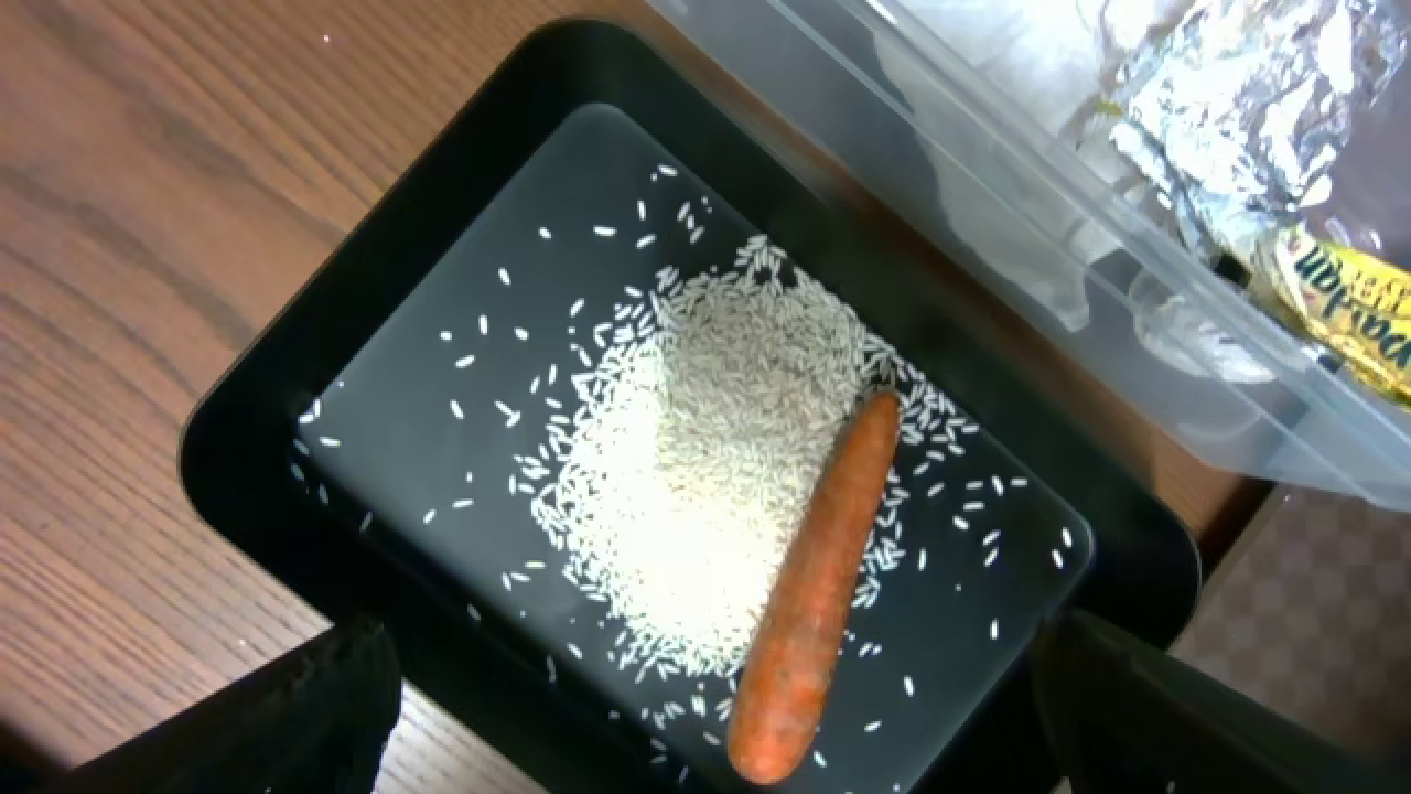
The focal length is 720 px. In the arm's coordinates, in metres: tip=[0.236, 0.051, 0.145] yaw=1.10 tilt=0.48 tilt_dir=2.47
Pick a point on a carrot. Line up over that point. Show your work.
Carrot: pixel (814, 594)
Where the gripper would land: (660, 500)
Gap right in the image ≈ 0.048 m
Gap up in the image ≈ -0.027 m
Image right, in the arm's axes = (cos(yaw), sin(yaw)) = (cos(1.10), sin(1.10)) = (0.454, 0.891)
Image up, in the arm's axes = (-sin(yaw), cos(yaw)) = (-0.891, 0.454)
Move = gap right * image right + gap up * image up = 0.048 * (0.454, 0.891) + (-0.027) * (-0.891, 0.454) = (0.046, 0.031) m
Goal = tip + move = (0.236, 0.051) + (0.046, 0.031) = (0.282, 0.082) m
Length of the move = sqrt(0.046^2 + 0.031^2) = 0.055 m
Lined up to begin with (within 0.02 m)? 0.055 >= 0.02, so no
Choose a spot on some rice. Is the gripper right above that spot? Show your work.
Rice: pixel (706, 477)
Where the gripper would land: (660, 500)
Gap right in the image ≈ 0.015 m
Gap up in the image ≈ 0.008 m
Image right, in the arm's axes = (cos(yaw), sin(yaw)) = (cos(1.10), sin(1.10)) = (0.454, 0.891)
Image up, in the arm's axes = (-sin(yaw), cos(yaw)) = (-0.891, 0.454)
Move = gap right * image right + gap up * image up = 0.015 * (0.454, 0.891) + 0.008 * (-0.891, 0.454) = (0.000, 0.017) m
Goal = tip + move = (0.236, 0.051) + (0.000, 0.017) = (0.236, 0.068) m
Length of the move = sqrt(0.000^2 + 0.017^2) = 0.017 m
Lined up (within 0.02 m)? 0.017 < 0.02, so yes
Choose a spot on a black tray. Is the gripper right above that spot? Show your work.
Black tray: pixel (263, 420)
Where the gripper would land: (660, 500)
Gap right in the image ≈ -0.127 m
Gap up in the image ≈ 0.026 m
Image right, in the arm's axes = (cos(yaw), sin(yaw)) = (cos(1.10), sin(1.10)) = (0.454, 0.891)
Image up, in the arm's axes = (-sin(yaw), cos(yaw)) = (-0.891, 0.454)
Move = gap right * image right + gap up * image up = -0.127 * (0.454, 0.891) + 0.026 * (-0.891, 0.454) = (-0.081, -0.101) m
Goal = tip + move = (0.236, 0.051) + (-0.081, -0.101) = (0.155, -0.050) m
Length of the move = sqrt((-0.081)^2 + (-0.101)^2) = 0.129 m
Lined up (within 0.02 m)? 0.129 >= 0.02, so no
